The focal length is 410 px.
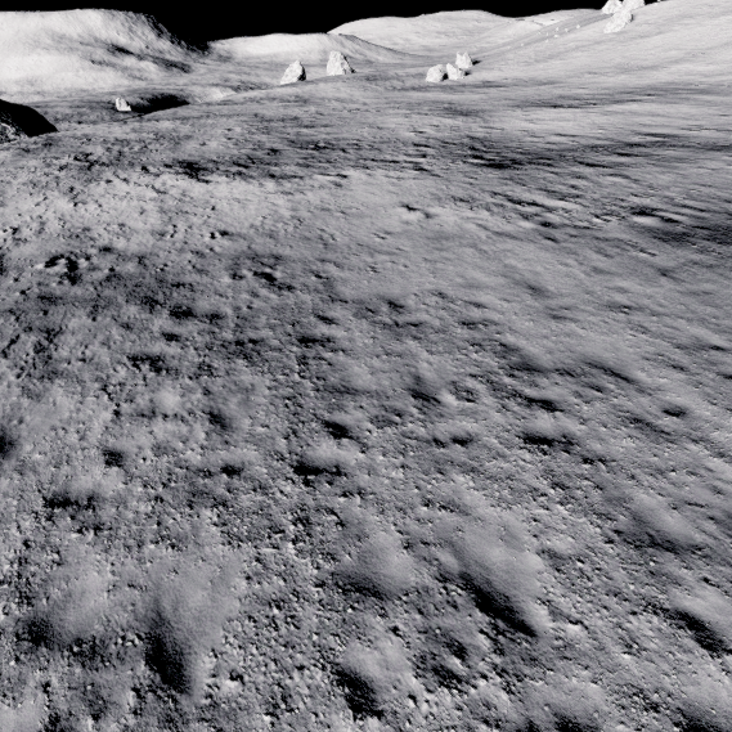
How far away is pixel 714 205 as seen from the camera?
16.8 meters

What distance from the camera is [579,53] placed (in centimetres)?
6363

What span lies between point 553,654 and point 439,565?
162 cm

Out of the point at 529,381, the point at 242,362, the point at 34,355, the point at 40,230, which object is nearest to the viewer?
the point at 529,381

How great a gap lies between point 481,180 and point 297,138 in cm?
2104

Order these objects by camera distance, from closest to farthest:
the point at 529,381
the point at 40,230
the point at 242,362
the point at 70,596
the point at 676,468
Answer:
the point at 70,596
the point at 676,468
the point at 529,381
the point at 242,362
the point at 40,230

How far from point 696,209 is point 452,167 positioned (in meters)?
12.6

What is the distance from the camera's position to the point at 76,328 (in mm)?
11523

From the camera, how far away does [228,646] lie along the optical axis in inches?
197

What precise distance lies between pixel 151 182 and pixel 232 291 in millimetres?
17746

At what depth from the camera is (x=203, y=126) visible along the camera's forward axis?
44173mm

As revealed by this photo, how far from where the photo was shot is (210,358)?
1000 cm

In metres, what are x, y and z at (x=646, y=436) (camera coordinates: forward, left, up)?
(7.24, -5.02, -1.27)

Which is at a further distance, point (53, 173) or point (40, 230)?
point (53, 173)

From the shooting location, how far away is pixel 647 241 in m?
14.2

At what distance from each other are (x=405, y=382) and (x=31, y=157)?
40428 millimetres

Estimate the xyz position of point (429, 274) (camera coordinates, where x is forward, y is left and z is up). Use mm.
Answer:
(13037, -2006, 2874)

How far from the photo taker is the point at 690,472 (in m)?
6.58

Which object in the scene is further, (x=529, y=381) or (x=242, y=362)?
(x=242, y=362)

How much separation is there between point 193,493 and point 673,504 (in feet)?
24.9

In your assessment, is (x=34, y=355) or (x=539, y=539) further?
(x=34, y=355)

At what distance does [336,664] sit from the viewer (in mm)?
4770

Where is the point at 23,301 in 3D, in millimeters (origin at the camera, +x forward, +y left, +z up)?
(13070, 10648, 1990)
